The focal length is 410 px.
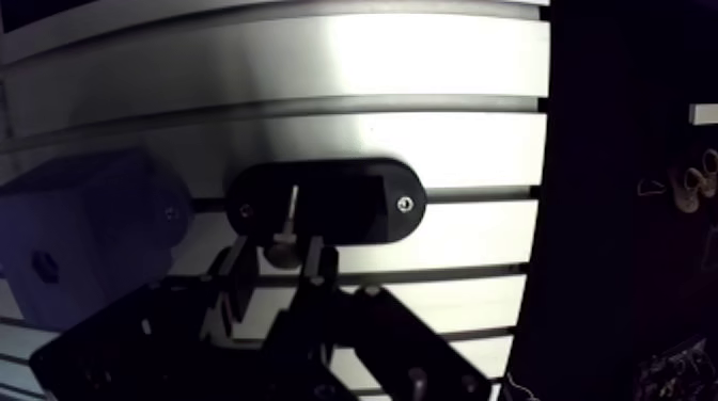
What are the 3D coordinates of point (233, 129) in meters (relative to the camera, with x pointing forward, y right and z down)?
(0.200, -0.062, -0.042)

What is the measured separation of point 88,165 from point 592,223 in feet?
4.96

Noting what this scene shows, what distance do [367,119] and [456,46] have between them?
0.06 m

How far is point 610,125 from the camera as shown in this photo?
1.17 m

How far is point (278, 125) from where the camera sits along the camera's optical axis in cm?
20.0

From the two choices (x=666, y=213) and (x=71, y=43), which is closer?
(x=71, y=43)

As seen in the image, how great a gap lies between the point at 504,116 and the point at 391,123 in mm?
60

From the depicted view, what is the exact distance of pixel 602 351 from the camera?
5.067ft

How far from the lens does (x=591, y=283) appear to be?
1404mm

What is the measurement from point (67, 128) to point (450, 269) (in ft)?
0.82

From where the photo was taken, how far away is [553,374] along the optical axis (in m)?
1.59

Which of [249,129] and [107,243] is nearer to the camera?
[107,243]

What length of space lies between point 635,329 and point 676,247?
1.389 feet

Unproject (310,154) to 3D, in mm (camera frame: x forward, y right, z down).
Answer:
(206, -22, -29)

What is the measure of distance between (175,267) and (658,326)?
2099mm

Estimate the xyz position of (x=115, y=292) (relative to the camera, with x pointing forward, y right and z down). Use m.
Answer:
(0.163, -0.110, 0.037)

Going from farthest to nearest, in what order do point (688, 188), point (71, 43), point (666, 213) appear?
point (666, 213)
point (688, 188)
point (71, 43)

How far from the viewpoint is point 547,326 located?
58.29 inches

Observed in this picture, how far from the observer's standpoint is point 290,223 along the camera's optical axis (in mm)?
183

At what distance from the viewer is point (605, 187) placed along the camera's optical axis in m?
1.26

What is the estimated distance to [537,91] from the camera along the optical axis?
0.631 ft

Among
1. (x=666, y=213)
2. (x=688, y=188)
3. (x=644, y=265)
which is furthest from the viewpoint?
(x=644, y=265)

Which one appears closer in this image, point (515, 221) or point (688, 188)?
point (515, 221)
